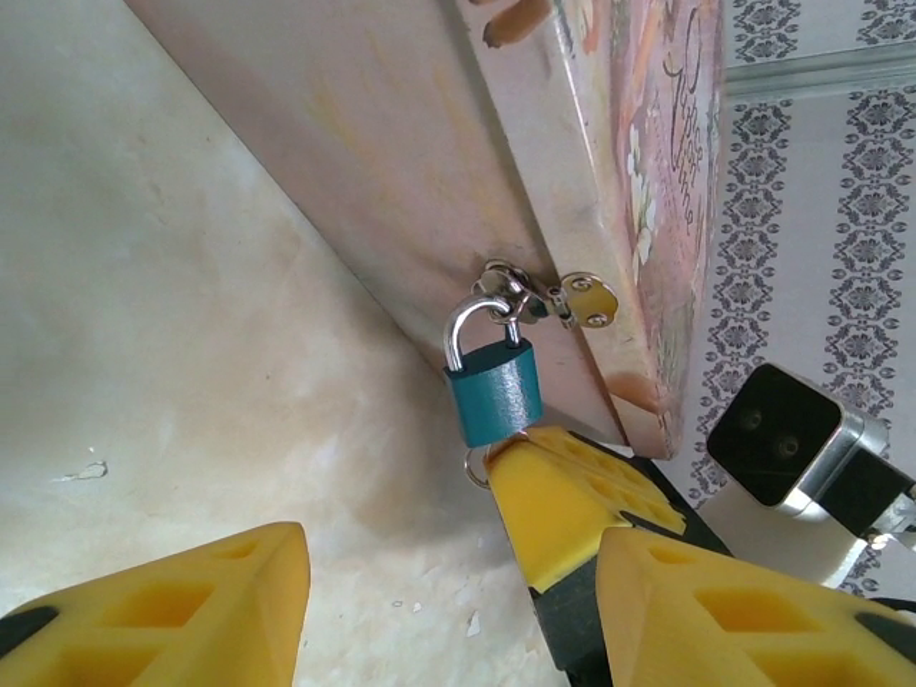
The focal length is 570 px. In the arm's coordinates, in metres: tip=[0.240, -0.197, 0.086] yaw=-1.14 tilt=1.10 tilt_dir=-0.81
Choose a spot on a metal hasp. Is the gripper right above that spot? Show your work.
Metal hasp: pixel (537, 298)
Spot straight below the gripper: (171, 472)
Offset right in the image ~ 0.061 m
Offset up in the image ~ 0.038 m
Image right, in the arm's axes = (cos(yaw), sin(yaw)) = (cos(-1.14), sin(-1.14)) = (0.418, -0.909)
Image up, in the arm's axes = (-sin(yaw), cos(yaw)) = (0.909, 0.418)
Move = offset right * image right + offset up * image up = 0.061 * (0.418, -0.909) + 0.038 * (0.909, 0.418) = (0.060, -0.040) m
Goal = tip + move = (0.240, -0.197) + (0.060, -0.040) = (0.300, -0.237) m
Length of the move = sqrt(0.060**2 + (-0.040)**2) = 0.072 m
Lined up (within 0.02 m)? 0.072 >= 0.02, so no
